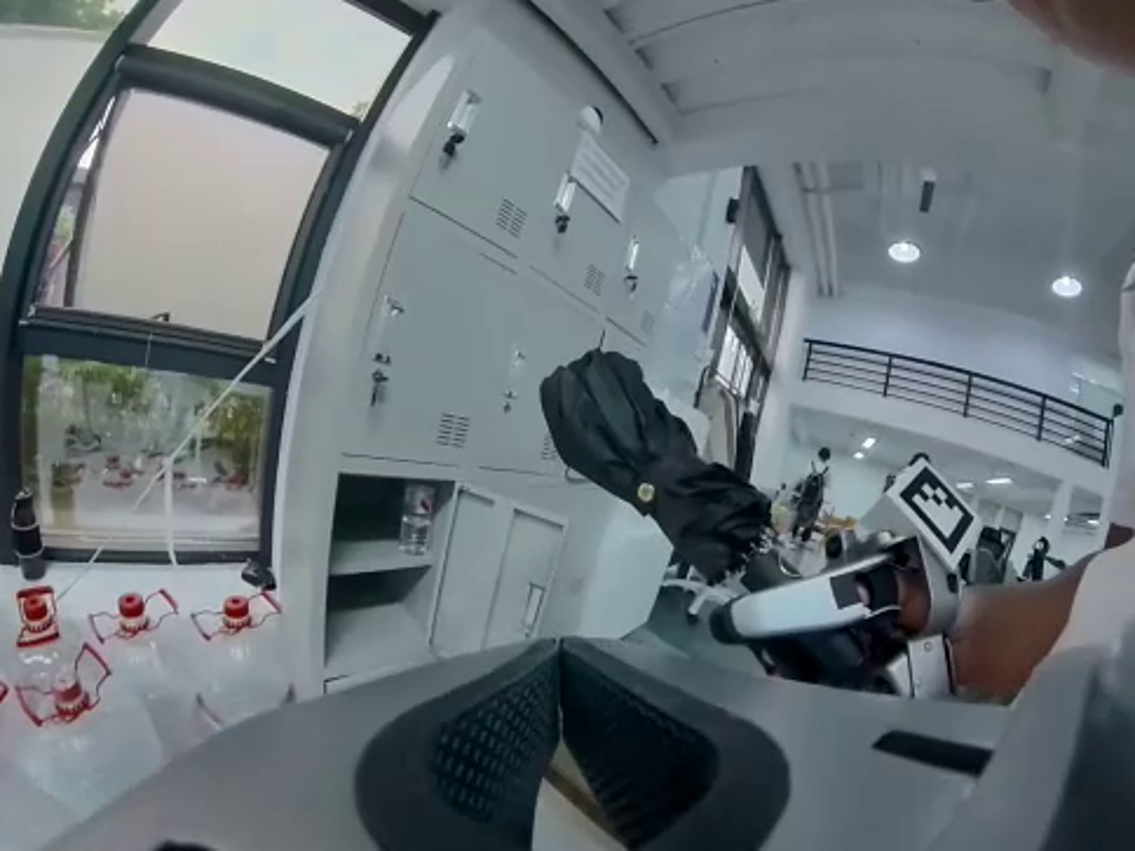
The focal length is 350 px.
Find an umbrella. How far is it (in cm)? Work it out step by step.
Pixel: (615, 434)
Edges: (557, 368), (745, 562)
Size in the image = sqrt((745 - 557)**2 + (562 - 368)**2) = 270 px
Actual size ~ 20.1 cm
Depth = focal length * actual size / size in the image = 350 * 20.1 / 270 = 26.1 cm
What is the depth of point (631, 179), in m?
0.836
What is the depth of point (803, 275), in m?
4.872
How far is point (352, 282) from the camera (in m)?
0.523
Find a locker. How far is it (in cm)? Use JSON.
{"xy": [432, 359], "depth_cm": 62.4}
